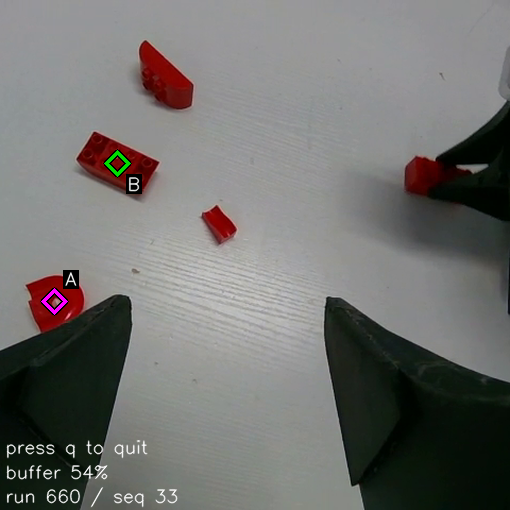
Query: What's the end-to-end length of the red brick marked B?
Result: ~0.063 metres
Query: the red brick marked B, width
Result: ~0.035 metres
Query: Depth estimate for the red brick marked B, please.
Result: ~0.360 metres
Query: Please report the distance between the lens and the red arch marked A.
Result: ~0.333 metres
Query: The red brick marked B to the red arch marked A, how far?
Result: ~0.127 metres
